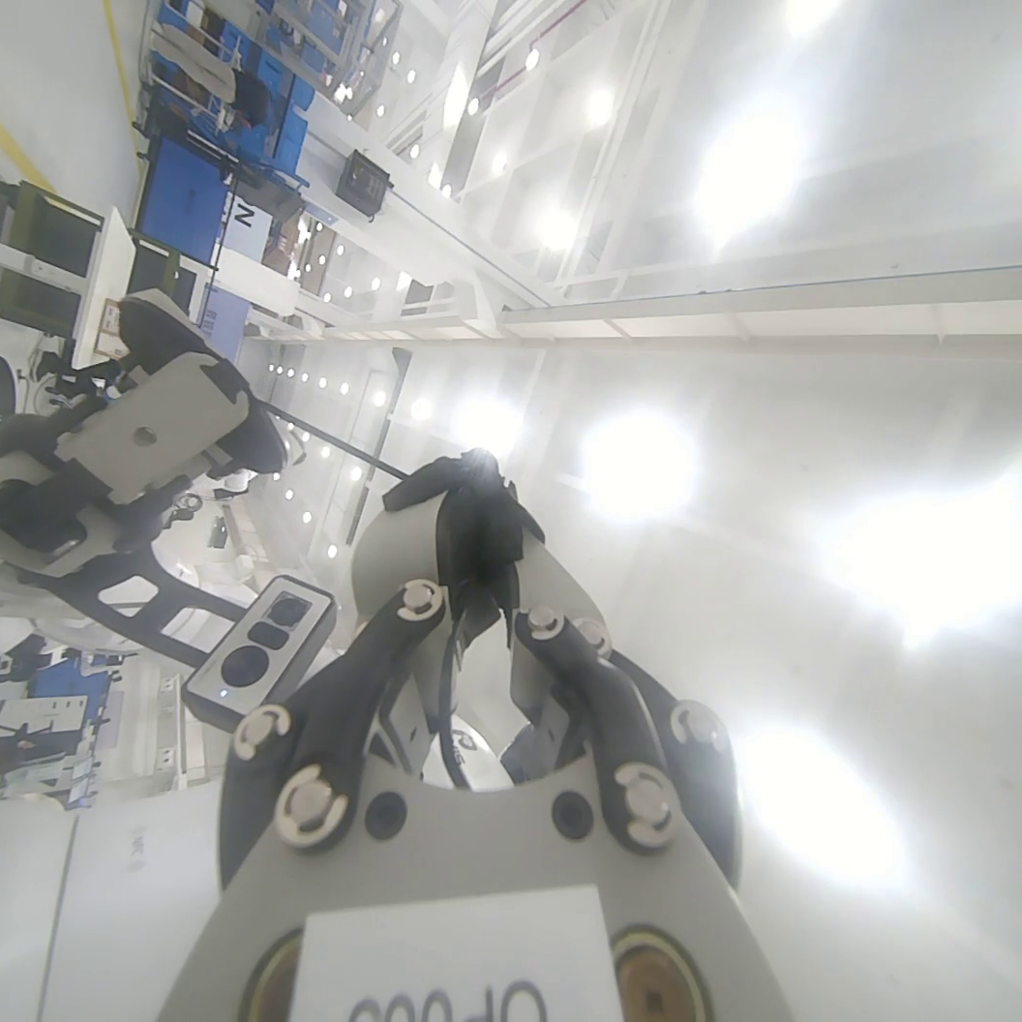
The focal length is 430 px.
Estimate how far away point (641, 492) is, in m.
2.549
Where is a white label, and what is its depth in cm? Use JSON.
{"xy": [528, 956], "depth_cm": 5.0}
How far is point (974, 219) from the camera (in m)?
1.838
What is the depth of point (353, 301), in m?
6.220
